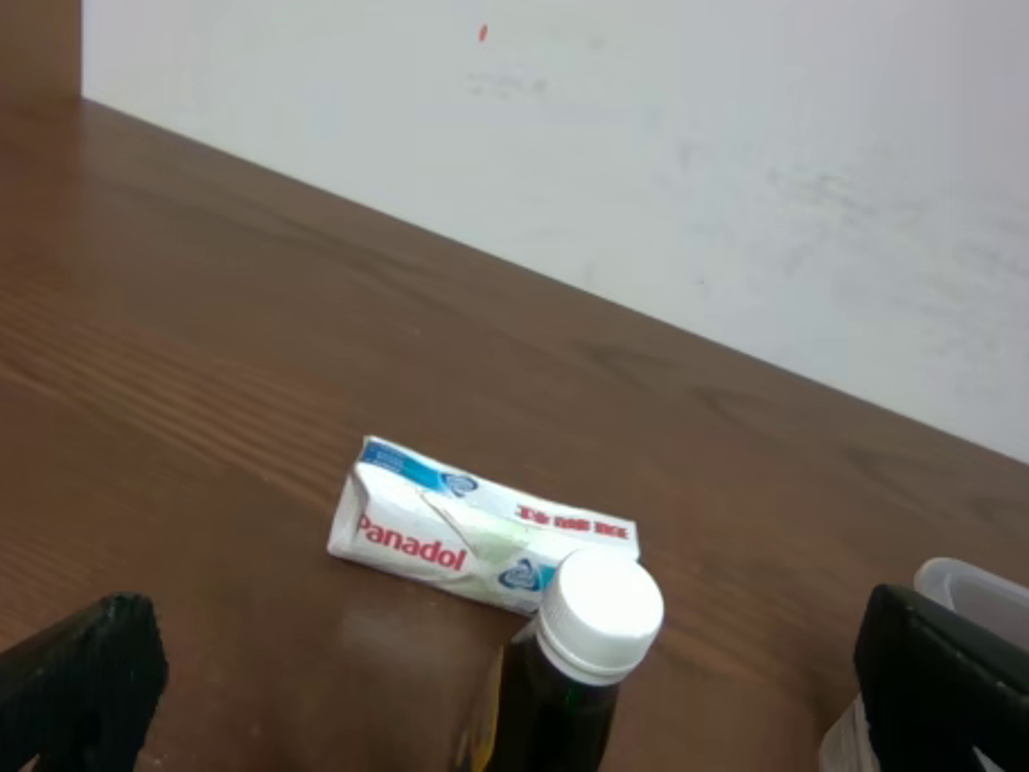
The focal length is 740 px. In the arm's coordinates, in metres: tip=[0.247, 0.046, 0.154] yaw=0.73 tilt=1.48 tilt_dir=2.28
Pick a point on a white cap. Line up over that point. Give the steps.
White cap: at (601, 615)
Going straight down, the gripper lands: below the image
Gap right in the image ≈ 0.047 m
Gap up in the image ≈ 0.060 m
Image right, in the arm's axes = (cos(yaw), sin(yaw)) = (cos(0.73), sin(0.73)) = (0.745, 0.667)
Image up, in the arm's axes = (-sin(yaw), cos(yaw)) = (-0.667, 0.745)
Move = gap right × image right + gap up × image up = 0.047 × (0.745, 0.667) + 0.060 × (-0.667, 0.745) = (-0.005, 0.076) m
Goal = tip + move = (0.247, 0.046) + (-0.005, 0.076) = (0.242, 0.122) m
Length of the move = √((-0.005)² + 0.076²) = 0.076 m
Lined up to begin with (within 0.02 m)? 0.076 ≥ 0.02, so no
